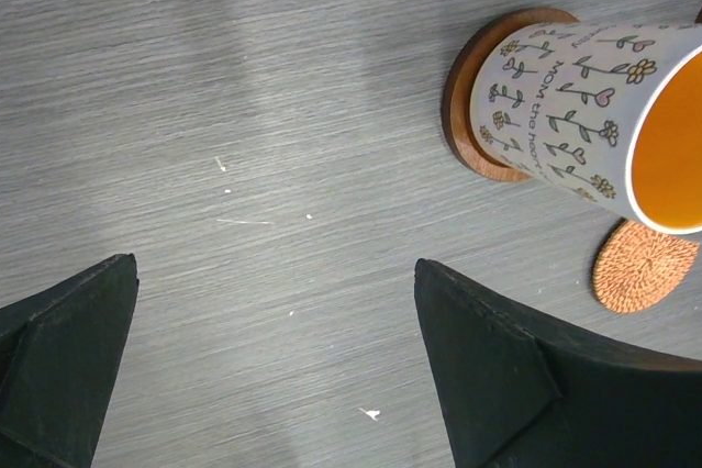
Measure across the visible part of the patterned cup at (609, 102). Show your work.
Real size ~ 8.7 cm
Edge pixels: (608, 209), (610, 24)
Size in pixels = sqrt((610 - 608)**2 + (209 - 24)**2) = 185 px
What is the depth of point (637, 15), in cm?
30.8
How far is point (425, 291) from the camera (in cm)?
13.7
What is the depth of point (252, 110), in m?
0.277
